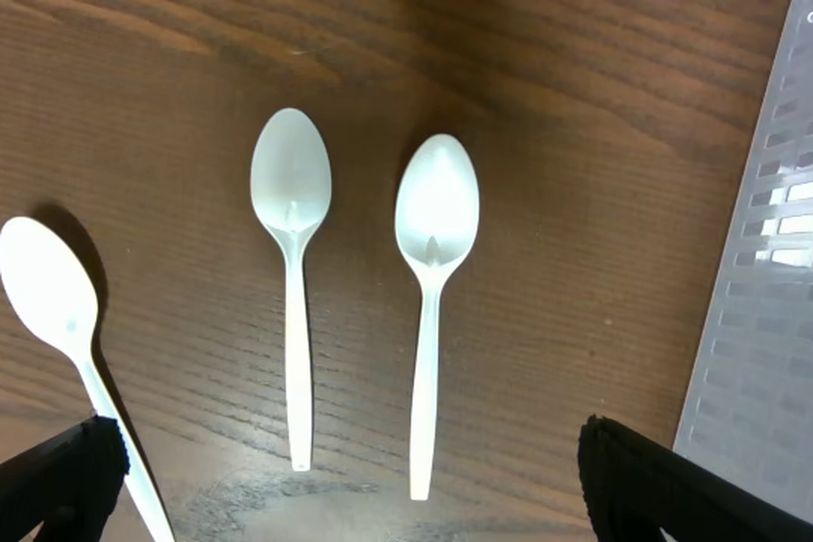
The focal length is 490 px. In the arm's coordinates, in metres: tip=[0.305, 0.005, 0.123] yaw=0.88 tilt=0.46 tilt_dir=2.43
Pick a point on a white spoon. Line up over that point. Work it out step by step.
White spoon: at (289, 160)
Going straight down, the gripper lands at: (339, 344)
Error right in the image: about -0.023 m
Error up in the image: about 0.086 m
Image right, in the arm's axes = (cos(yaw), sin(yaw)) = (cos(0.88), sin(0.88)) = (0.637, 0.771)
Image up, in the arm's axes = (-sin(yaw), cos(yaw)) = (-0.771, 0.637)
Move = error right * image right + error up * image up = -0.023 * (0.637, 0.771) + 0.086 * (-0.771, 0.637) = (-0.081, 0.037) m
Goal = tip + move = (0.305, 0.005) + (-0.081, 0.037) = (0.224, 0.042) m
Distance to move = sqrt((-0.081)^2 + 0.037^2) = 0.089 m
Lined up already (within 0.02 m)? 0.089 >= 0.02, so no
